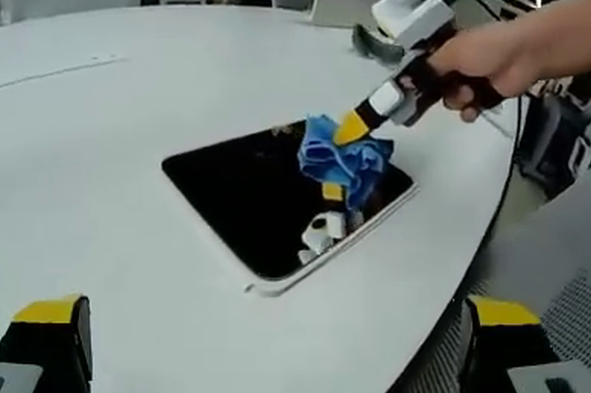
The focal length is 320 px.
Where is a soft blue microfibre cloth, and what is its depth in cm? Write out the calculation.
Pixel: (354, 166)
Opposite edges: (299, 147), (379, 178)
Apparent span = sqrt((379 - 299)^2 + (178 - 147)^2) = 86 px
True span ≈ 9.0 cm
Depth = focal length * true span / apparent span = 320 * 9.0 / 86 = 33.5 cm
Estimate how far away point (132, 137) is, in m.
0.35
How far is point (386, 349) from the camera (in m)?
0.19
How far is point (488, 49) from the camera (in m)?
0.22
